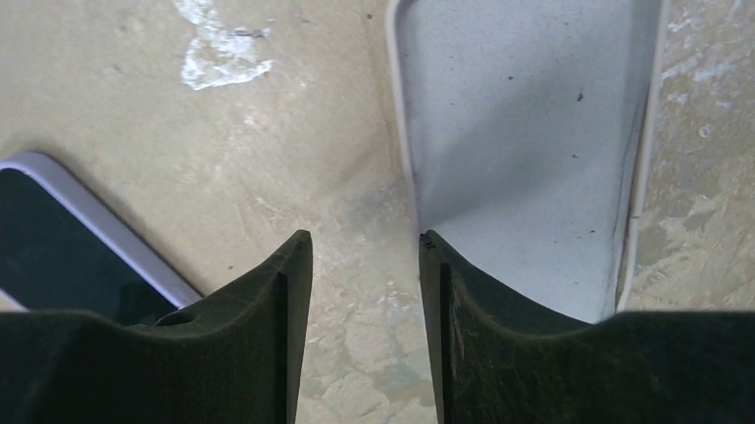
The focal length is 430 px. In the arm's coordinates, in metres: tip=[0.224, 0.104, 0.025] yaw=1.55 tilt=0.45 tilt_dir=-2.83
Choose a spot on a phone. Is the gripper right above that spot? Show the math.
Phone: at (37, 238)
Going straight down, the gripper lands at: (374, 213)
Error right in the picture ≈ -0.141 m
Error up in the picture ≈ -0.015 m
Picture right, in the arm's axes = (cos(yaw), sin(yaw)) = (cos(1.55), sin(1.55)) = (0.021, 1.000)
Picture up, in the arm's axes = (-sin(yaw), cos(yaw)) = (-1.000, 0.021)
Move = error right · picture right + error up · picture up = -0.141 · (0.021, 1.000) + (-0.015) · (-1.000, 0.021) = (0.012, -0.141) m
New position = tip + move = (0.224, 0.104) + (0.012, -0.141) = (0.236, -0.037) m
Length of the move = √(0.012² + (-0.141)²) = 0.142 m
Lined up (within 0.02 m)? 0.142 ≥ 0.02, so no
